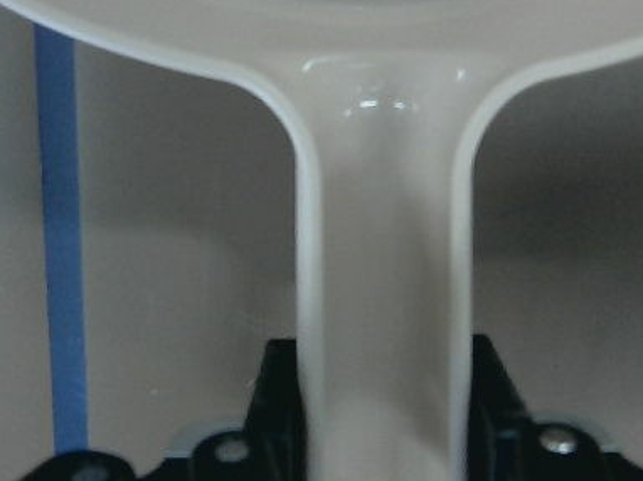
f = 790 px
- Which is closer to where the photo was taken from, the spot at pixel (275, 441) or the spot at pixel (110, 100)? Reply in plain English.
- Should be the spot at pixel (275, 441).
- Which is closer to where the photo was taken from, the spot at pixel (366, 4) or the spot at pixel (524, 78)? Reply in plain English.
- Should be the spot at pixel (524, 78).
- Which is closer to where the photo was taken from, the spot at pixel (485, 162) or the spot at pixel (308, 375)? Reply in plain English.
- Should be the spot at pixel (308, 375).
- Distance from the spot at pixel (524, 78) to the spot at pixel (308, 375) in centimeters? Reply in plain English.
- About 6.7 cm.
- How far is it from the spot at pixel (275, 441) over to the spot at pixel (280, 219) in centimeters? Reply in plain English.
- 9.4 cm or so.
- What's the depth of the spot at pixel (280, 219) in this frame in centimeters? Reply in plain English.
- Somewhere near 20.7 cm.
